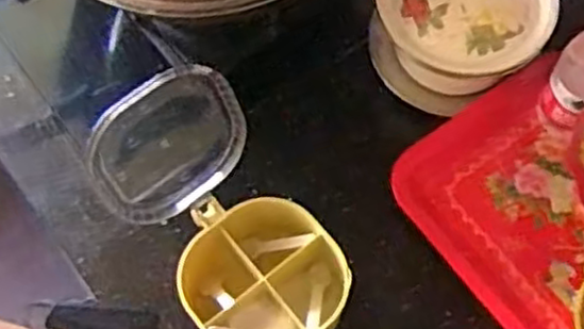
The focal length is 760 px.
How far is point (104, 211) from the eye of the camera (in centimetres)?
81.4

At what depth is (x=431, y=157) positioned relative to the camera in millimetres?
798

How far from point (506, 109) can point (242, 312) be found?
0.358m

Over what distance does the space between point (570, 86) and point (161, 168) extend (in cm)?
40.3

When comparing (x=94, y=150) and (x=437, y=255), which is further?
(x=437, y=255)

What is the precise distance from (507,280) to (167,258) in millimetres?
342

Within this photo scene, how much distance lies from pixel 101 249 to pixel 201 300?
127 millimetres

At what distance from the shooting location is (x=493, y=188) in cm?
79.0

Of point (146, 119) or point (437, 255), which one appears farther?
point (437, 255)

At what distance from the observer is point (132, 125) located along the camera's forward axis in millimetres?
617

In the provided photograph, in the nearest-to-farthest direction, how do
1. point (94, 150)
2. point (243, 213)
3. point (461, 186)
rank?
point (94, 150), point (243, 213), point (461, 186)

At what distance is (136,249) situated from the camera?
2.547 feet

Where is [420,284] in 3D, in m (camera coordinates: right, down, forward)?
(0.130, 0.121, 0.762)

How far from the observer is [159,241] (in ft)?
2.543

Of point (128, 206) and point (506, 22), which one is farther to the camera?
point (506, 22)

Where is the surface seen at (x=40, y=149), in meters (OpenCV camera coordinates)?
(-0.279, -0.016, 0.853)

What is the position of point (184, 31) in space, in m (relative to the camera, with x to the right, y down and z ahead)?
(-0.121, -0.149, 0.864)

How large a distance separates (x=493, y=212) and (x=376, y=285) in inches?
5.65

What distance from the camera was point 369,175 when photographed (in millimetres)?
815

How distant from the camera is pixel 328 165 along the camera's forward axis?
0.829m

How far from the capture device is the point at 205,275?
0.743m

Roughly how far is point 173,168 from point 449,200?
29.3 cm

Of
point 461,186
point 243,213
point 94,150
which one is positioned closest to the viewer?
point 94,150
